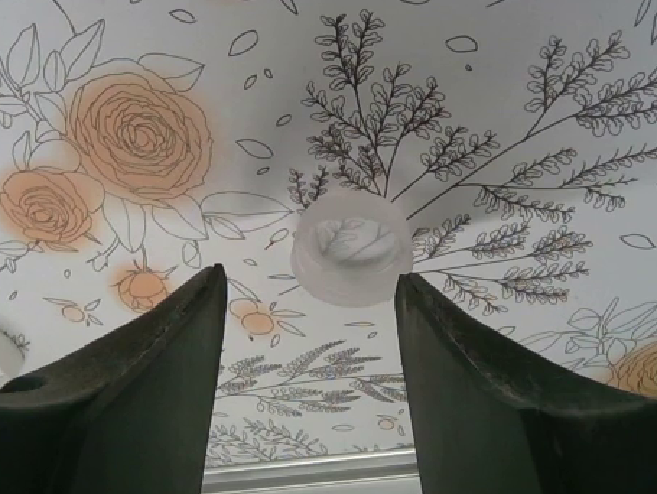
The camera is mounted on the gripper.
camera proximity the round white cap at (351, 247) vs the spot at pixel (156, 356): The spot at pixel (156, 356).
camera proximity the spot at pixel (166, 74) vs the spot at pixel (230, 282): The spot at pixel (166, 74).
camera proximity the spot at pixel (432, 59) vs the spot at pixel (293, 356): The spot at pixel (432, 59).
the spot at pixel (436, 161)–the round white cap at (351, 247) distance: 0.037 metres.
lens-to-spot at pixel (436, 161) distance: 0.145 metres.
